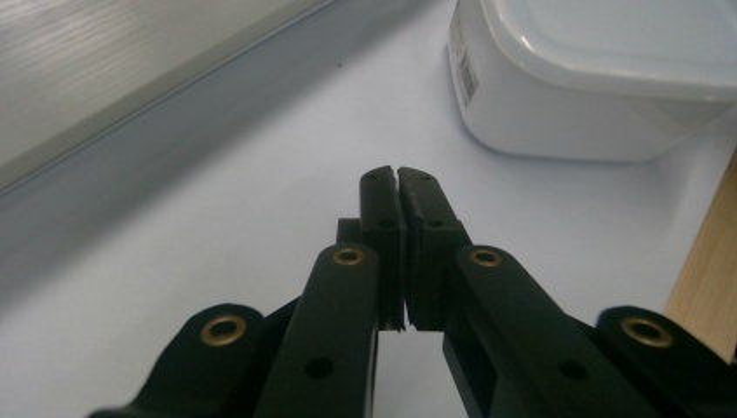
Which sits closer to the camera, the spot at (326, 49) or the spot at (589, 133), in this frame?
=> spot at (589, 133)
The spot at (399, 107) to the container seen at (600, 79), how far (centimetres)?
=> 9.6
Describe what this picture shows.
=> A black gripper with its jaws closed points over a white surface, with a white lidded container at the upper right, a pale wood-grained panel at the upper left and a strip of light brown wood at the right edge.
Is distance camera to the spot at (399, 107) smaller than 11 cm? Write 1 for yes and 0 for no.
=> 0
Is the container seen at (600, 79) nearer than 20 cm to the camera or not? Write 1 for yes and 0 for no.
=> 1
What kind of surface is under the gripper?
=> It is a plain, smooth white surface.
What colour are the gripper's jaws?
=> Black
